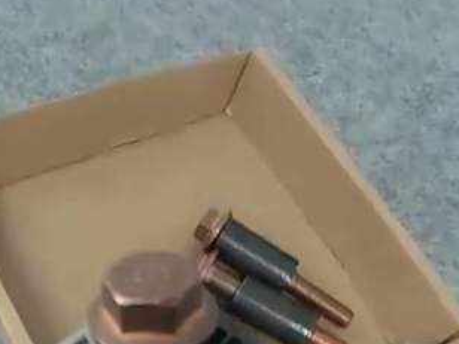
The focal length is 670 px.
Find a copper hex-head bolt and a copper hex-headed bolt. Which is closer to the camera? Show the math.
Copper hex-head bolt: at (154, 311), depth ≈ 10.4 cm
Copper hex-headed bolt: at (243, 247), depth ≈ 28.2 cm
Comparison: 10.4 < 28.2
Closer to the camera: copper hex-head bolt
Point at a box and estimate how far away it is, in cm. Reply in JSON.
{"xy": [64, 185], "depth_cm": 30.3}
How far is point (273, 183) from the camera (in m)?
0.329
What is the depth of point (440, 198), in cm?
34.3
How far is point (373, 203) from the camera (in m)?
0.287
